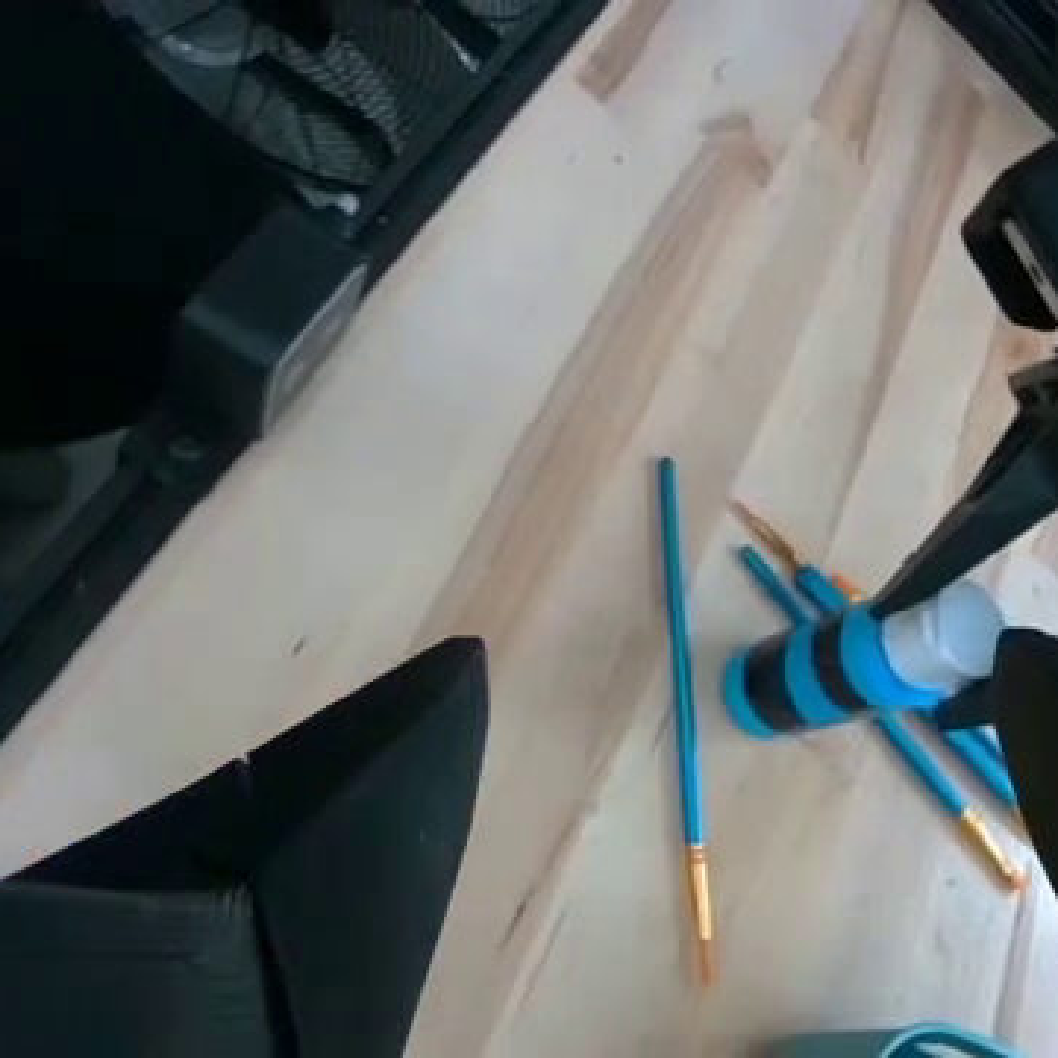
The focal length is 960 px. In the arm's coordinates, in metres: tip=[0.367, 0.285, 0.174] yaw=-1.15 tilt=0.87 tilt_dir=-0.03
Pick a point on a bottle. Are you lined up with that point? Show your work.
Bottle: at (812, 677)
Going straight down, the gripper lands at: (408, 821)
Gap right in the picture ≈ 0.103 m
Gap up in the picture ≈ 0.042 m
Picture right, in the arm's axes = (cos(yaw), sin(yaw)) = (cos(-1.15), sin(-1.15)) = (0.408, -0.913)
Picture up, in the arm's axes = (-sin(yaw), cos(yaw)) = (0.913, 0.408)
Move = gap right × picture right + gap up × picture up = 0.103 × (0.408, -0.913) + 0.042 × (0.913, 0.408) = (0.080, -0.077) m
Goal = tip + move = (0.367, 0.285) + (0.080, -0.077) = (0.447, 0.208) m
Distance to move = √(0.080² + (-0.077)²) = 0.111 m
Lined up (within 0.02 m)? 0.111 ≥ 0.02, so no
